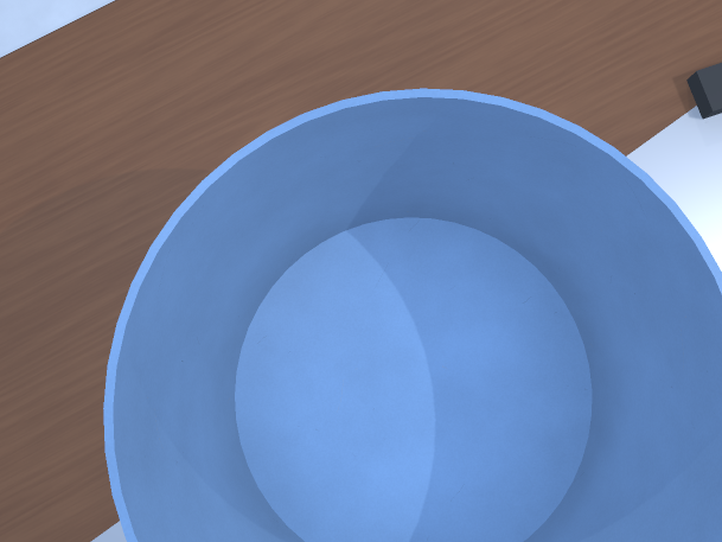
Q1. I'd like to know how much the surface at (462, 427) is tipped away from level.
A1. 0 degrees

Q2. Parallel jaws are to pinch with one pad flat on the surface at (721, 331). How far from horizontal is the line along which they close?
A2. 3 degrees

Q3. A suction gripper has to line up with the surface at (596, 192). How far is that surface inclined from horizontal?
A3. 85 degrees

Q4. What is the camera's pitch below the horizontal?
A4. 83 degrees

